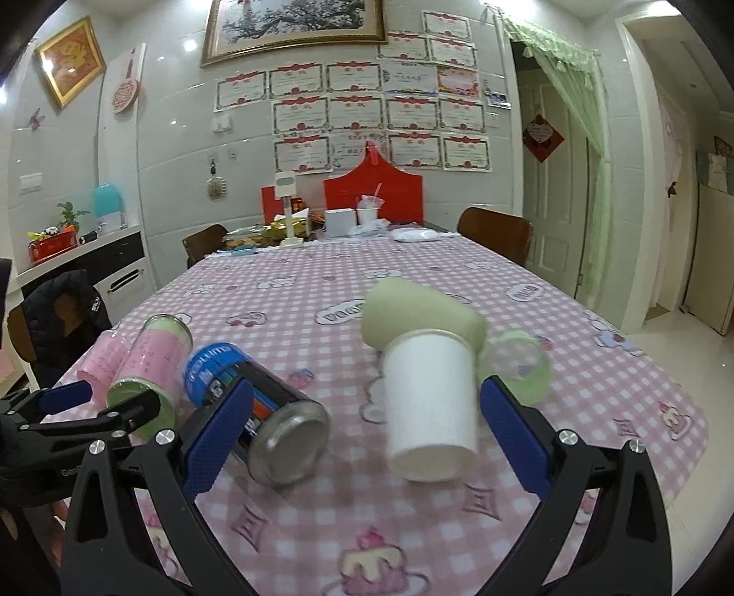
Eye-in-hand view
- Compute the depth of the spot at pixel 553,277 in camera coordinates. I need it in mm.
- 2020 millimetres
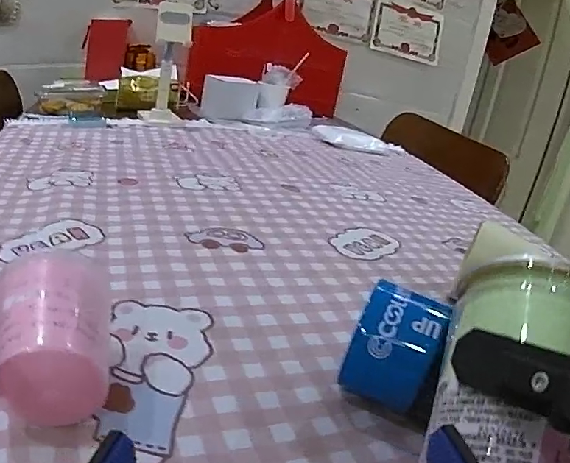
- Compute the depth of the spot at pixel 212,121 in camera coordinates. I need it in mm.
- 881 millimetres
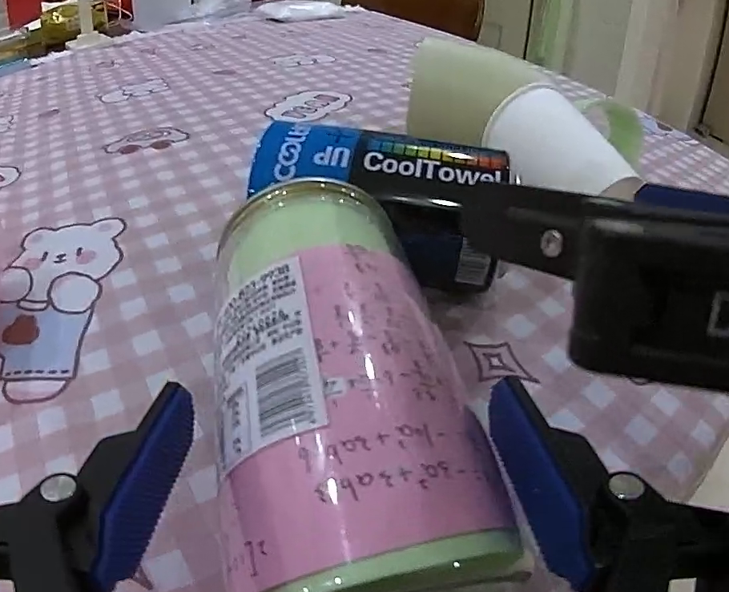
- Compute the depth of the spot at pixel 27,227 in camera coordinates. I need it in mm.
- 253 millimetres
